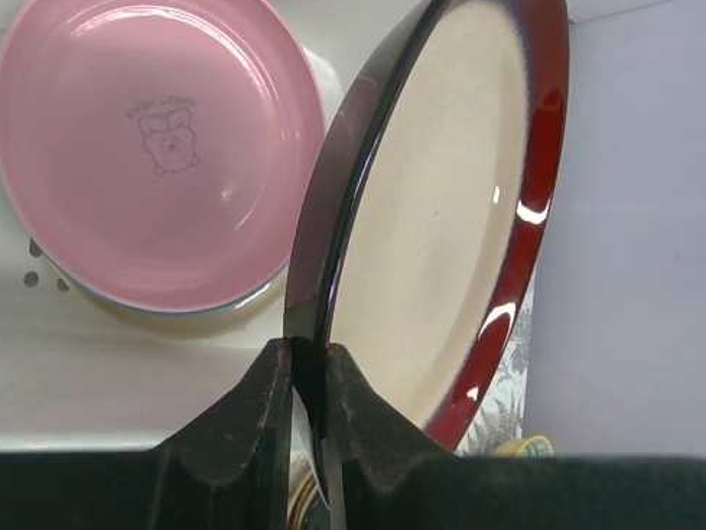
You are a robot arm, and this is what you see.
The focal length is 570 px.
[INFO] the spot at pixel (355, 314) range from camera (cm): 18.4
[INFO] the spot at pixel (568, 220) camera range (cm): 78.9
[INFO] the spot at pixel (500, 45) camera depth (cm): 20.2
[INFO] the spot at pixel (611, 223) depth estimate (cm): 75.1
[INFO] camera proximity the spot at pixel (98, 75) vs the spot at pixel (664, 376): spot at pixel (98, 75)
